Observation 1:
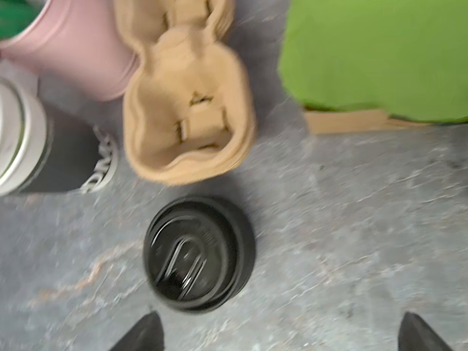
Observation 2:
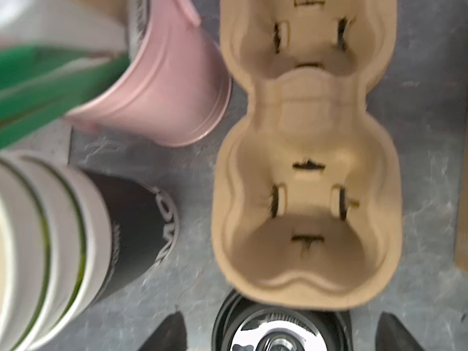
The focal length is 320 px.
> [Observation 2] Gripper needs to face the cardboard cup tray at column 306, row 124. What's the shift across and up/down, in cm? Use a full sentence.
Lining up the fingers on the cardboard cup tray at column 306, row 124 means moving them 1.8 centimetres right and 1.7 centimetres up.
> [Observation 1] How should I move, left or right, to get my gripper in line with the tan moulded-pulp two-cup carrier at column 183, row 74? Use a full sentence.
To bring the tool in line with the tan moulded-pulp two-cup carrier at column 183, row 74, nudge it left.
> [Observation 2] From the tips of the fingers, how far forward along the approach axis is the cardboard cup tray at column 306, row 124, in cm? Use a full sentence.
Ignoring sideways offset, the cardboard cup tray at column 306, row 124 is ahead of the fingertips along the approach axis by 11.1 centimetres.
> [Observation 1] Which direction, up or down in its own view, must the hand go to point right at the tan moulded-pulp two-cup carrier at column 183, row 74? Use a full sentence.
To point right at the tan moulded-pulp two-cup carrier at column 183, row 74, the image-frame shift for the gripper is up.
